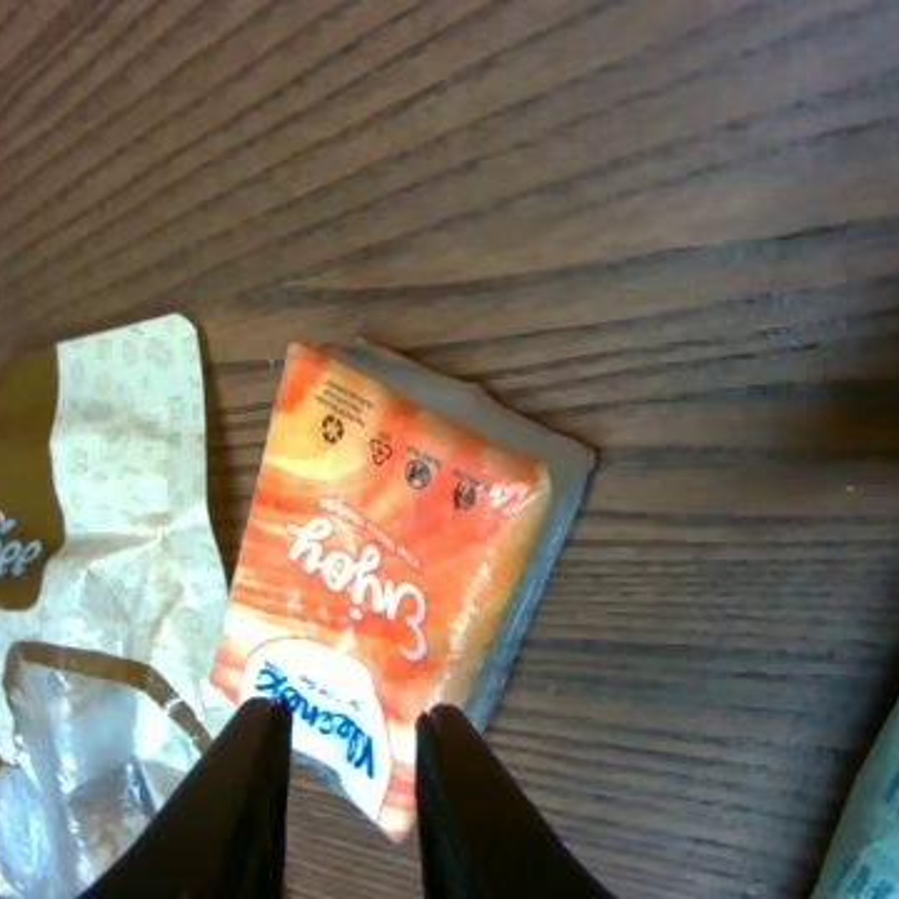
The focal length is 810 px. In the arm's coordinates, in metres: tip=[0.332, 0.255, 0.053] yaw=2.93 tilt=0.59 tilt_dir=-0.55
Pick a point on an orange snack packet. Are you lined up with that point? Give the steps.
Orange snack packet: pixel (408, 508)
Spot straight below the gripper: (484, 628)
Offset right in the image ≈ -0.013 m
Offset up in the image ≈ 0.017 m
Image right, in the arm's axes = (cos(yaw), sin(yaw)) = (cos(2.93), sin(2.93)) = (-0.978, 0.210)
Image up, in the arm's axes = (-sin(yaw), cos(yaw)) = (-0.210, -0.978)
Move = offset right × image right + offset up × image up = -0.013 × (-0.978, 0.210) + 0.017 × (-0.210, -0.978) = (0.009, -0.019) m
Target = tip + move = (0.332, 0.255) + (0.009, -0.019) = (0.341, 0.236) m
Distance to move = √(0.009² + (-0.019)²) = 0.021 m
Lined up (within 0.02 m)? 0.021 ≥ 0.02, so no
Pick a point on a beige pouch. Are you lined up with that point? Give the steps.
Beige pouch: pixel (53, 565)
Spot straight below the gripper: (484, 628)
Offset right in the image ≈ -0.111 m
Offset up in the image ≈ -0.017 m (measured parallel to the ground, though from here the point appears above the landing spot)
Image right, in the arm's axes = (cos(yaw), sin(yaw)) = (cos(2.93), sin(2.93)) = (-0.978, 0.210)
Image up, in the arm's axes = (-sin(yaw), cos(yaw)) = (-0.210, -0.978)
Move = offset right × image right + offset up × image up = -0.111 × (-0.978, 0.210) + (-0.017) × (-0.210, -0.978) = (0.112, -0.007) m
Target = tip + move = (0.332, 0.255) + (0.112, -0.007) = (0.444, 0.248) m
Distance to move = √(0.112² + (-0.007)²) = 0.112 m
Lined up (within 0.02 m)? 0.112 ≥ 0.02, so no
